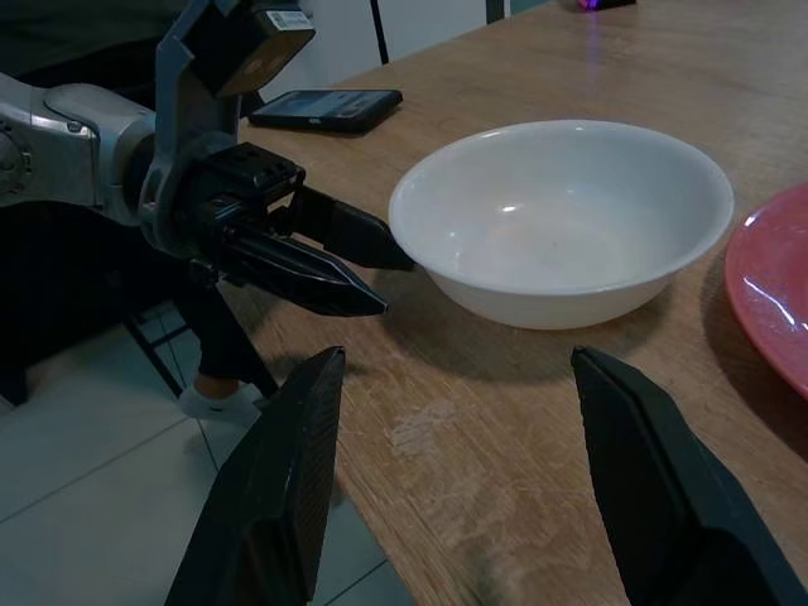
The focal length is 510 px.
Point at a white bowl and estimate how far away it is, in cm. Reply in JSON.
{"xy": [546, 224], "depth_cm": 28.0}
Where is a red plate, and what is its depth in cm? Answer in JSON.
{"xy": [766, 253], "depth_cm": 21.5}
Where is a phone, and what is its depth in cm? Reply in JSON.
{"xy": [355, 112], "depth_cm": 45.5}
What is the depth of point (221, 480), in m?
0.072
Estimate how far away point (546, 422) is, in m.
0.190
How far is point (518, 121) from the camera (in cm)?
41.0
